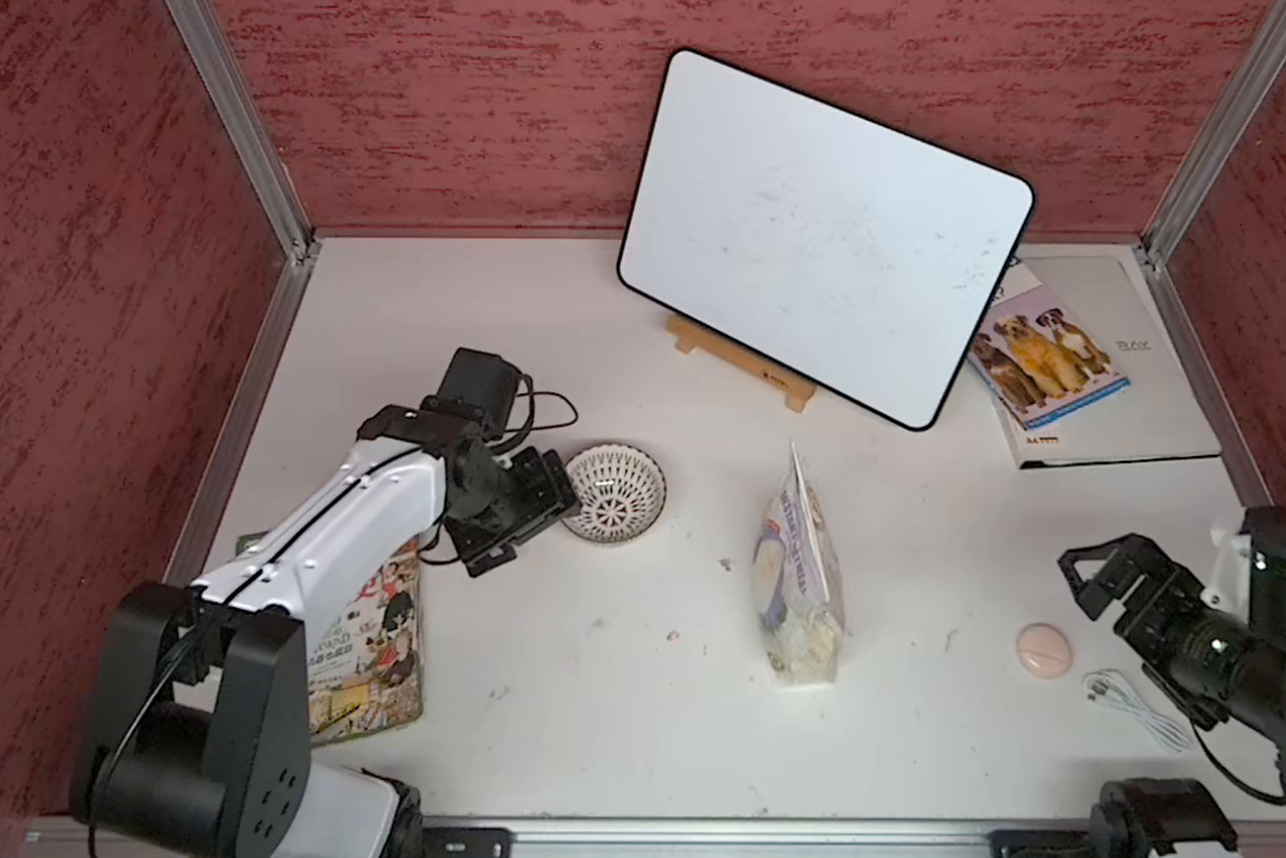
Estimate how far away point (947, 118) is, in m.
1.12
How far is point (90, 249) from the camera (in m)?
0.85
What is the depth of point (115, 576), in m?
0.89
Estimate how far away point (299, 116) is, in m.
1.12
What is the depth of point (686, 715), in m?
0.85
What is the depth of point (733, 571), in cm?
93.1
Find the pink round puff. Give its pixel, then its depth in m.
(1044, 650), 0.865 m
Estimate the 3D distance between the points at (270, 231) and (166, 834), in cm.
92.5
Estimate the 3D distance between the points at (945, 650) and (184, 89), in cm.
100.9
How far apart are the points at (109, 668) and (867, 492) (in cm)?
73.7
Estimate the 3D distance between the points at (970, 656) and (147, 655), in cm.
71.5
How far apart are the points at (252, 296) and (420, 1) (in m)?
0.45
